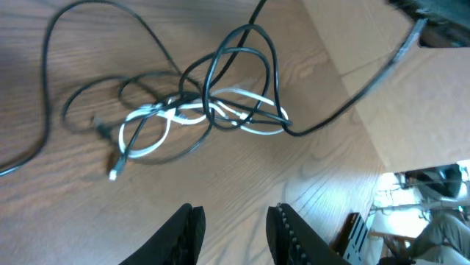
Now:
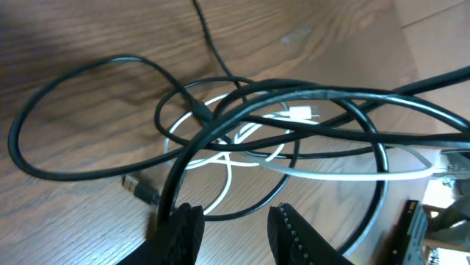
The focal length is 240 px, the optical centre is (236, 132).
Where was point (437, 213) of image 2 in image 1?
[409, 243]
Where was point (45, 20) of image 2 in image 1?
[74, 76]
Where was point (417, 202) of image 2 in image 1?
[358, 213]
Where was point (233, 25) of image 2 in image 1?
[196, 77]
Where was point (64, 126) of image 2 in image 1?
[80, 139]
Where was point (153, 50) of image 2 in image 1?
[139, 93]
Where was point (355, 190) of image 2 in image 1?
[298, 200]
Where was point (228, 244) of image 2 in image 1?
hidden
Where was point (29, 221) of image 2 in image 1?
[56, 196]
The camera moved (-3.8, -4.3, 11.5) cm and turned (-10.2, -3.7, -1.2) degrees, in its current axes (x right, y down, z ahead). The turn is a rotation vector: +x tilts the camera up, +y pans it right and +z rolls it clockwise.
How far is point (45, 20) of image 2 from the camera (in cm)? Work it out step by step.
In image 1: (74, 76)
Lens distortion: small
Without the rotation = (74, 76) rotated by (10.2, 3.7, 1.2) degrees = (89, 29)
Shift in x = 89 - 45 = 44 px
Pixels from centre = 89 - 236 = -147 px
Depth = (focal length · move right - pixels from centre · move ahead) / shift = (240 · (-3.8) - (-147) · 11.5) / 44 = (-912 - (-1690.5)) / 44 = 778.5 / 44 = 17.7 cm
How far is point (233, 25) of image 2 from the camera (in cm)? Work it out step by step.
In image 1: (196, 77)
Lens distortion: small
Without the rotation = (196, 77) rotated by (10.2, 3.7, 1.2) degrees = (212, 30)
Shift in x = 212 - 233 = -21 px
Pixels from centre = 212 - 236 = -24 px
Depth = (focal length · move right - pixels from centre · move ahead) / shift = (240 · (-3.8) - (-24) · 11.5) / (-21) = (-912 - (-276)) / (-21) = -636 / (-21) = 30.3 cm
